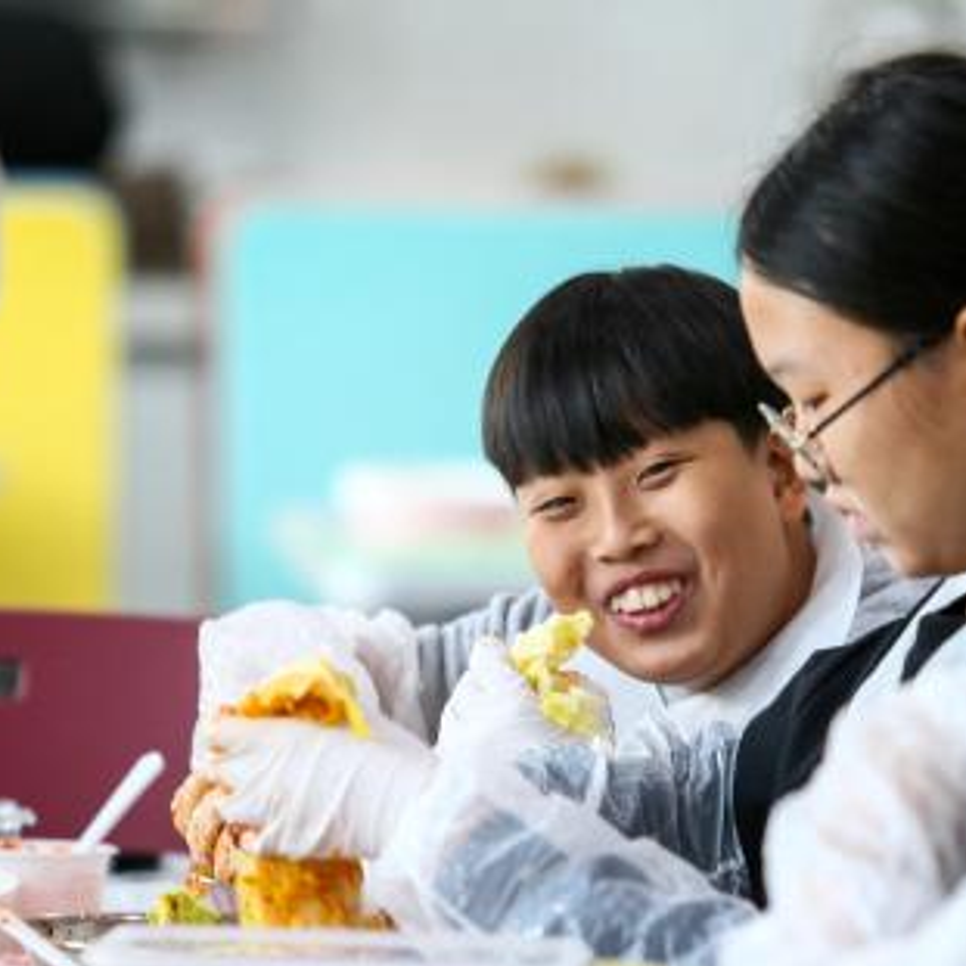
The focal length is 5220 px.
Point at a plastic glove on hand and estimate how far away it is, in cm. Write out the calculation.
Pixel: (318, 784)
Edges: (212, 771), (417, 796)
Size in pixels = √((417 − 212)² + (796 − 771)²) = 207 px
Physical size ≈ 13.5 cm
Depth = focal length × physical size ÷ size in pixels = 5220 × 13.5 ÷ 207 = 340.4 cm
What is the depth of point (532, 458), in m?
4.107
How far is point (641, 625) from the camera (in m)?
4.173
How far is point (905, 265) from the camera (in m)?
3.412
